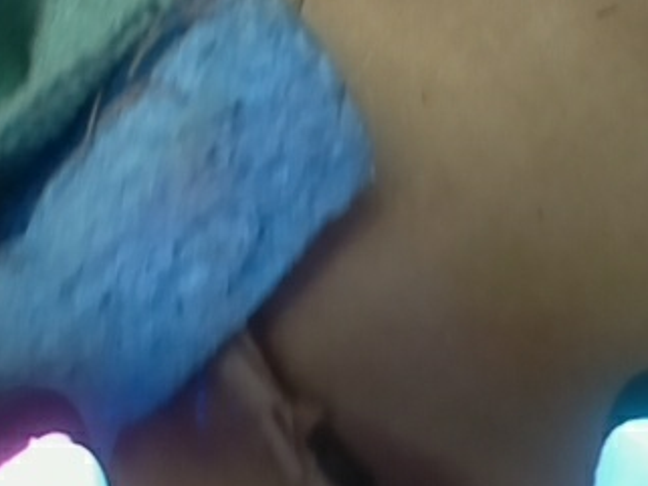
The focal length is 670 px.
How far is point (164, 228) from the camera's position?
89 mm

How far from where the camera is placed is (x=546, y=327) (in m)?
0.106

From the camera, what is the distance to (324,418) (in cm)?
10.7

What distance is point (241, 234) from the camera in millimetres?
91

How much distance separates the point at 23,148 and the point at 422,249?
0.061 meters

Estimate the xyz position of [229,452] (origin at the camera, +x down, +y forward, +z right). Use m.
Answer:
(0.032, 0.104, -0.015)

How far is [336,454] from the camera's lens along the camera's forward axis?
107mm

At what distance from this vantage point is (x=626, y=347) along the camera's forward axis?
0.105 m

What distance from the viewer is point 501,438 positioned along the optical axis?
106 mm

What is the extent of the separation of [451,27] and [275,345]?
5.9 centimetres

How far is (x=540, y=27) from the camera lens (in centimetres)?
10.5

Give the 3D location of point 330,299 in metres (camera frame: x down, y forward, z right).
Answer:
(0.009, 0.107, 0.001)

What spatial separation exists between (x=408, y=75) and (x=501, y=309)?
0.132 ft

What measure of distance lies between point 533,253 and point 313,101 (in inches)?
1.72

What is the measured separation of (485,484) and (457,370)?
19mm

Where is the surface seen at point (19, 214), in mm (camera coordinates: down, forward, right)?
(-4, 89, -41)

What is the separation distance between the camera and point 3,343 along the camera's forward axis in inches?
3.51
